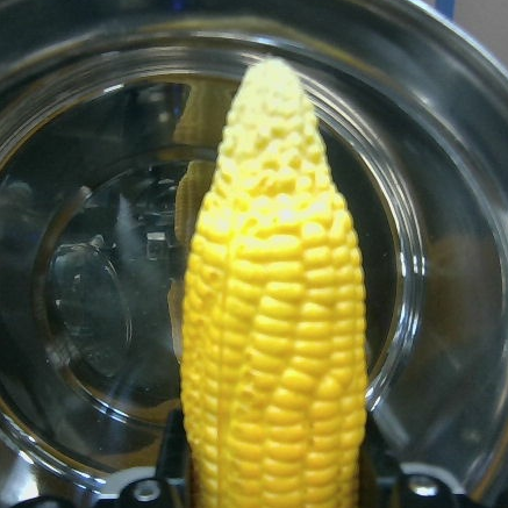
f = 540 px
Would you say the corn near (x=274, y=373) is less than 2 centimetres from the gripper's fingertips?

No.

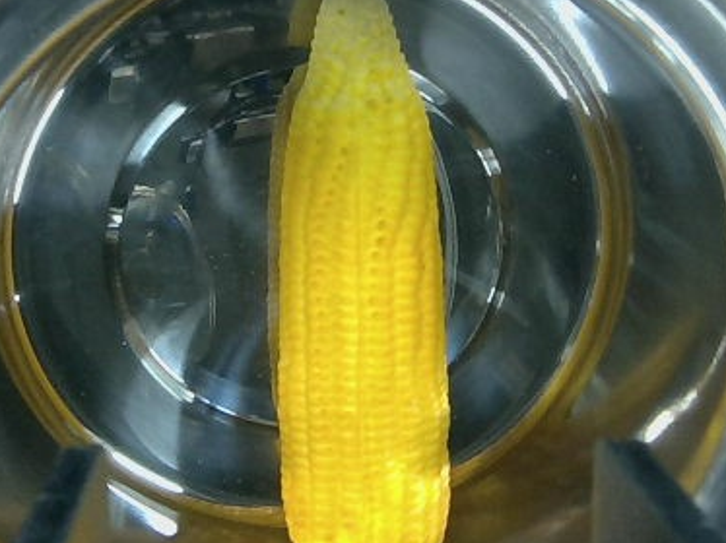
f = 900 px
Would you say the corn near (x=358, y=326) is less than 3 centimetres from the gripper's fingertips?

No.

